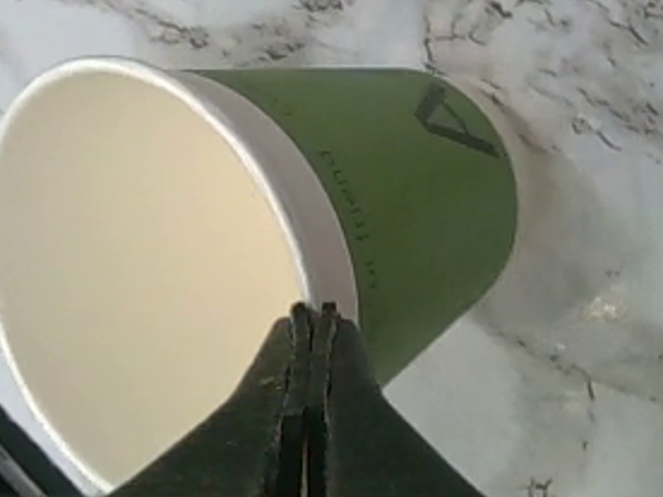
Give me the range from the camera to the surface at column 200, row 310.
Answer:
about 213 millimeters
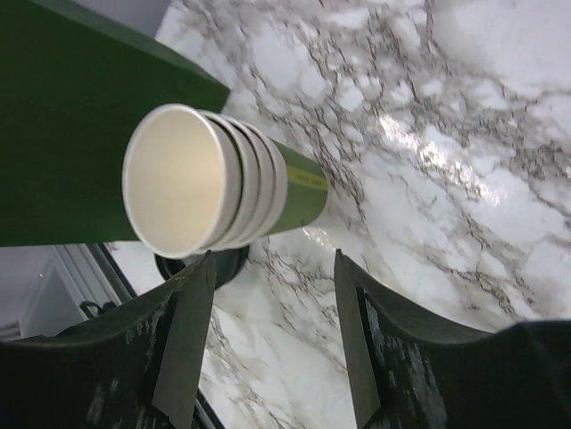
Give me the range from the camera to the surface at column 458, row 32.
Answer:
about 266 millimeters
